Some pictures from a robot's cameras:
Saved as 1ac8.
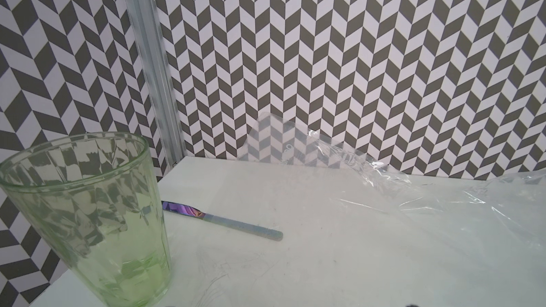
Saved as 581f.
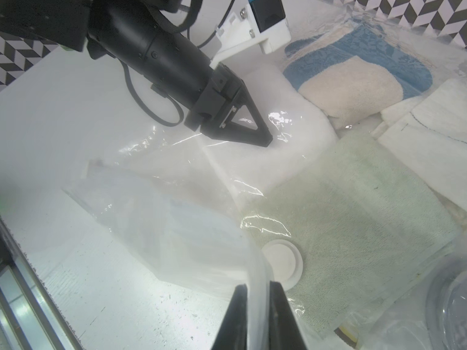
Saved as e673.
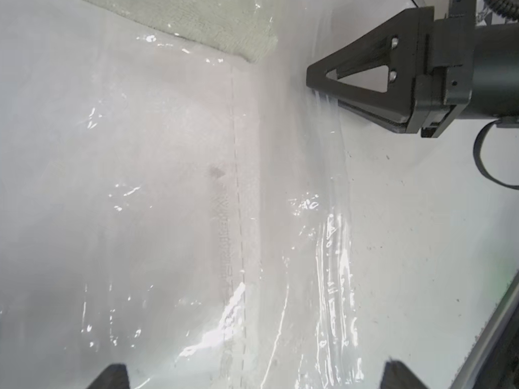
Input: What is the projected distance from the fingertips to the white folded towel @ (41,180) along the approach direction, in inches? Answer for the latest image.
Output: About 2.9 inches, forward only.
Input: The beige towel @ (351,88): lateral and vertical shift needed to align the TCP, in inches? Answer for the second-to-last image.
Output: Correction is 6.7 inches to the right and 2.0 inches up.
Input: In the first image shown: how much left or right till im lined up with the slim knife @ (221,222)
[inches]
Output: Estimate: 2.6 inches to the left.
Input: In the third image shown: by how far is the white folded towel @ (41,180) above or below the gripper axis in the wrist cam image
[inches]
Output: 0.6 inches up in the tool frame.
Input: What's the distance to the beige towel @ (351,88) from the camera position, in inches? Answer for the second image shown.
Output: That's 12.6 inches.
